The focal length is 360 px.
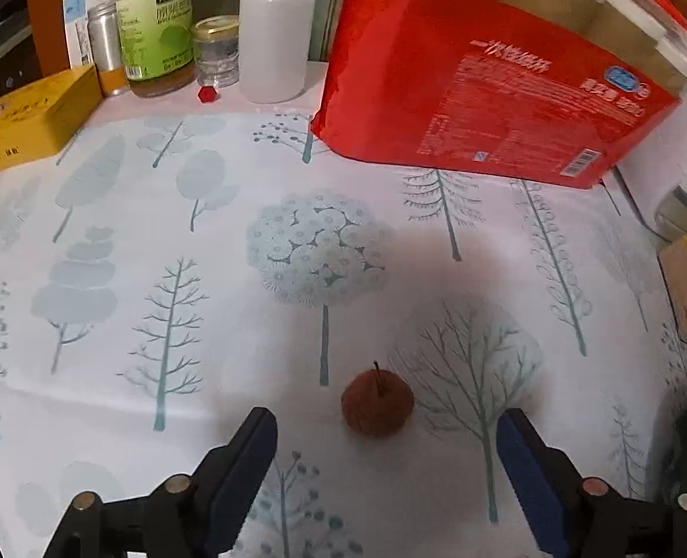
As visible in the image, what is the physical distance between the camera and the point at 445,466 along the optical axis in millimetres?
149

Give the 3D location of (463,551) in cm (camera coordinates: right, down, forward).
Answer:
(5.5, 12.9, 12.6)

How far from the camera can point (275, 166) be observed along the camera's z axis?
24.2 cm

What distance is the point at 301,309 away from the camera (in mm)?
186

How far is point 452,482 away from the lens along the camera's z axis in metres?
0.145

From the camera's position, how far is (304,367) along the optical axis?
17.0 cm

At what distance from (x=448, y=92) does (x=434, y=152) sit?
57 mm

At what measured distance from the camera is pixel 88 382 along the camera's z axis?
14.9cm

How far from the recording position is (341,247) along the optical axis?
21.1 cm

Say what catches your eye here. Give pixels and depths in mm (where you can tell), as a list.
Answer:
- squeeze bottle [275, 42]: 242 mm
- yellow tin [29, 120]
- stem [377, 369]

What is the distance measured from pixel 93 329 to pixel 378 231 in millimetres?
181

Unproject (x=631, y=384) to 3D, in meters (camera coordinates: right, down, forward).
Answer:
(0.203, 0.070, 0.184)

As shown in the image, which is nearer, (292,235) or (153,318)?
(153,318)

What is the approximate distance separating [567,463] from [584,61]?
8.89 inches

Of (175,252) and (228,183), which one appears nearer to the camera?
(175,252)

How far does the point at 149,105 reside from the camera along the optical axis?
281mm

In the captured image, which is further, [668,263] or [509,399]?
[668,263]

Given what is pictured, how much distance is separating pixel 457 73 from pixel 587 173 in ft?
0.609
